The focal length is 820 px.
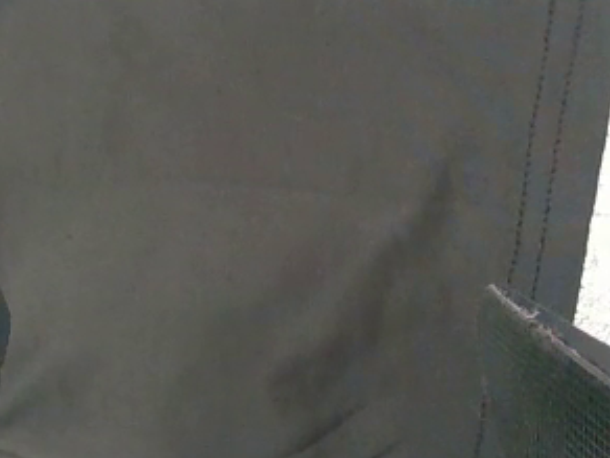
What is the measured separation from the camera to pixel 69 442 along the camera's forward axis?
251 mm

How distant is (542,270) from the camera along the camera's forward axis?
0.224 metres

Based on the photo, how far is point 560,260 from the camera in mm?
223

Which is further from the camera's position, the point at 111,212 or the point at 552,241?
the point at 111,212

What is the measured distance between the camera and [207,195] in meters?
0.241

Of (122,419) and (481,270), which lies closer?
(481,270)

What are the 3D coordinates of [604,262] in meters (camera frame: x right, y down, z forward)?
(0.078, 0.009, 0.222)

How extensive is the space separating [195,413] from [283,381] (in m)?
0.029

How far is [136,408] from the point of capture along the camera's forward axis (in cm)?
24.7

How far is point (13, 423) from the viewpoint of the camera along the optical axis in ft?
0.835

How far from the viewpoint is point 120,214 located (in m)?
0.246

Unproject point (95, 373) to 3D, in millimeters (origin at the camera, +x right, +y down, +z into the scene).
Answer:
(-64, 44, 249)

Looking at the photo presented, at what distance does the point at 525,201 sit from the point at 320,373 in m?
0.074

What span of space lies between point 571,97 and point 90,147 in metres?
0.139

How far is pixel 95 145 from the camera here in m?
0.247

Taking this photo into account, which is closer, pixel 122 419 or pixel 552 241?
pixel 552 241

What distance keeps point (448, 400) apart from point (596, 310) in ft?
0.151

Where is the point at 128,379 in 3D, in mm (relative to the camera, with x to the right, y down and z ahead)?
(-54, 45, 247)

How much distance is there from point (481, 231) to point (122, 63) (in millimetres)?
116

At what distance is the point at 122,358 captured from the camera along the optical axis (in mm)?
247
